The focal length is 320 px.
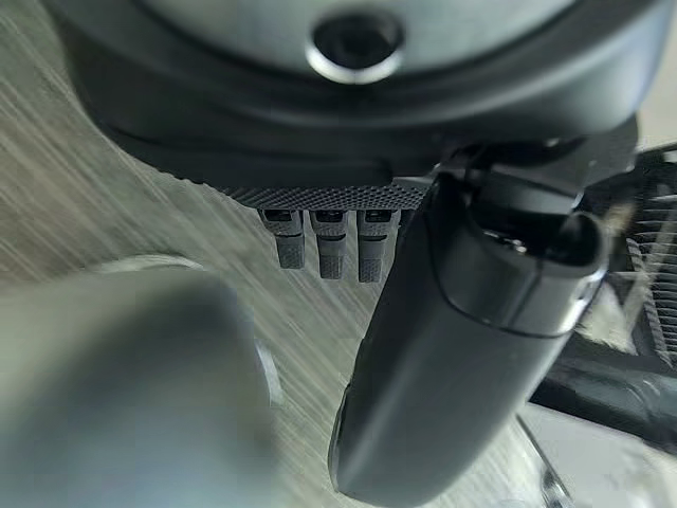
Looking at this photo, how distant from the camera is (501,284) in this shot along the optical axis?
0.164ft

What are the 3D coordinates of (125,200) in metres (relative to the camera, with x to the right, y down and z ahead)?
(-0.370, -0.107, 0.518)

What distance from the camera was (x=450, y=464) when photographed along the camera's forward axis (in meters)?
0.071

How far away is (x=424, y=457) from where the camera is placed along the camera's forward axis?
7.0cm

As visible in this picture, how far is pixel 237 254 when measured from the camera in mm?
604

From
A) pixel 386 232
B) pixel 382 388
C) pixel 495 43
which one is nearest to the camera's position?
pixel 495 43

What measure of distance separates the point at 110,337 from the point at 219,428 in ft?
0.180

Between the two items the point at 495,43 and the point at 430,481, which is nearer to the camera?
the point at 495,43

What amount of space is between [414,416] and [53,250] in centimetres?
62.5

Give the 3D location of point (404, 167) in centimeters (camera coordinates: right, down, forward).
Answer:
(1.0, -2.1, 6.6)

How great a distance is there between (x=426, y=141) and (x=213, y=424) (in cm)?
13.1

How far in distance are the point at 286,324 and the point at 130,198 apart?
349mm

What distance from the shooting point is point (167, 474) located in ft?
0.359

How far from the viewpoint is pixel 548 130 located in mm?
50

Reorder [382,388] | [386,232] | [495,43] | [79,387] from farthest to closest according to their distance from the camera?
[386,232]
[79,387]
[382,388]
[495,43]

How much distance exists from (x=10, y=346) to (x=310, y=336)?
1.942ft

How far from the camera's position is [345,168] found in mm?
70

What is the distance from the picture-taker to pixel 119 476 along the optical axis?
0.328 ft

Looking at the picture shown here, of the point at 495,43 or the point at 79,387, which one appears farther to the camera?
the point at 79,387

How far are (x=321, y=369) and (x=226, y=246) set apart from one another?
1.083 feet

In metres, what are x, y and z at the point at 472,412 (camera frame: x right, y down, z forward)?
(0.023, 0.028, 0.062)

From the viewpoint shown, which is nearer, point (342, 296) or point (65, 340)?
point (65, 340)

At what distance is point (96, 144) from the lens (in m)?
0.497
